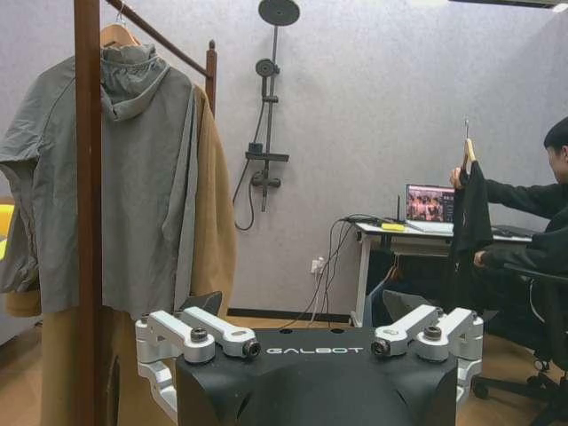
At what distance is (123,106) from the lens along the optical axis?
0.811m

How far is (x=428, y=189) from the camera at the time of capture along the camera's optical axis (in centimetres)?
216.7

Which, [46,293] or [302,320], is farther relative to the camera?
[302,320]

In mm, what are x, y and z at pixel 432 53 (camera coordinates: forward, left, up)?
(2249, -961, 1057)

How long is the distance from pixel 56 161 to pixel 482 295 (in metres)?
1.657

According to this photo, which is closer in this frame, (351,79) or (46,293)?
(46,293)

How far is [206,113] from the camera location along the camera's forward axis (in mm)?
900

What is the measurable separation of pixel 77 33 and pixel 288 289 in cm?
194.1

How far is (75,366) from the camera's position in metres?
0.934

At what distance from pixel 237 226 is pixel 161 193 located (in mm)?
1482

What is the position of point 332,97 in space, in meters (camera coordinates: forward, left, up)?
(2.269, -0.311, 0.777)

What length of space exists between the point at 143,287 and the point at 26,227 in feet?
1.117

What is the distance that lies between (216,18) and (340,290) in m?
1.955

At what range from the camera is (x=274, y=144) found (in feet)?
7.534

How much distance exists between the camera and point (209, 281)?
864 mm

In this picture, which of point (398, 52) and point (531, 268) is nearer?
point (531, 268)

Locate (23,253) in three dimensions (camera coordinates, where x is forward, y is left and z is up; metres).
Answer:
(0.910, 0.686, -0.097)

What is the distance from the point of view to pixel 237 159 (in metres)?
2.302

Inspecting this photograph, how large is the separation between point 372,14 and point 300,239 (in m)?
1.521

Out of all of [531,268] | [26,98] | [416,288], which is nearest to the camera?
[26,98]

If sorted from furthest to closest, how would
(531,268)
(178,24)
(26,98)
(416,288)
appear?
(178,24)
(416,288)
(531,268)
(26,98)

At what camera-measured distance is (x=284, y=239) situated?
7.778 ft

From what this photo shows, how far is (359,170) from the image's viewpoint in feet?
7.637
